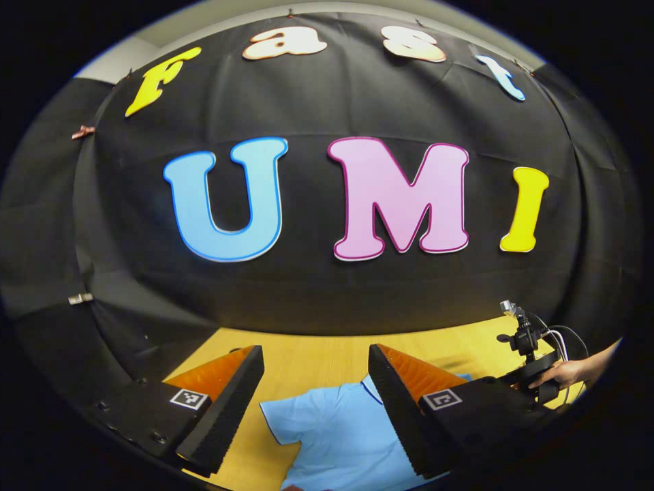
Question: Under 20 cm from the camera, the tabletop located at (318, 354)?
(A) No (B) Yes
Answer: (A) No

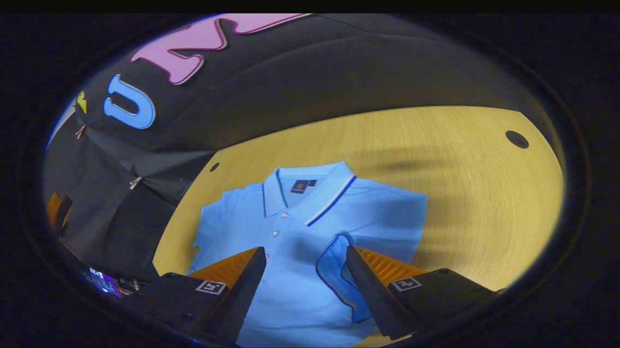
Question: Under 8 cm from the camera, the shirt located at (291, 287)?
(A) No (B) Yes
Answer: (A) No

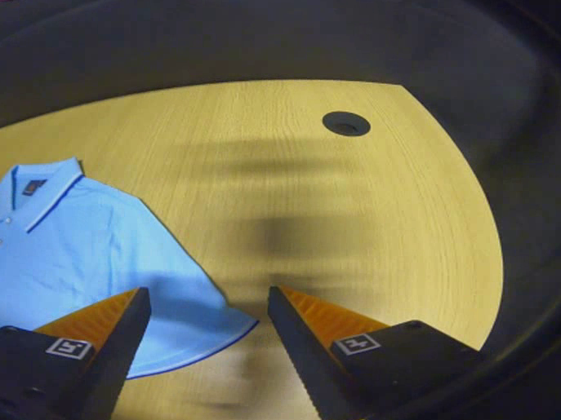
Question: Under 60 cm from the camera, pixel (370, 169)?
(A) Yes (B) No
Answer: (A) Yes

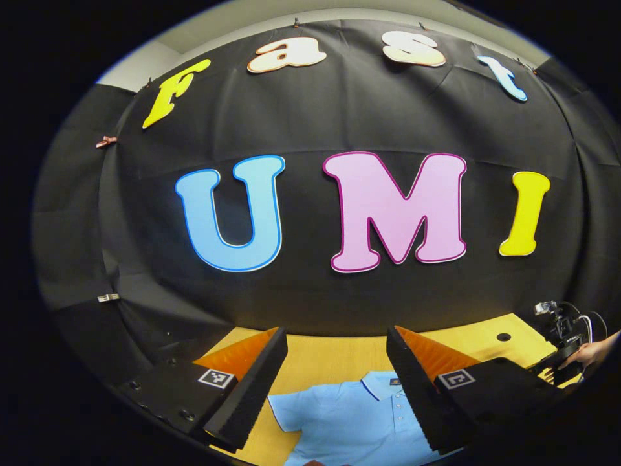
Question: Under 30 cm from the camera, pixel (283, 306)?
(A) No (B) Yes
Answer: (A) No

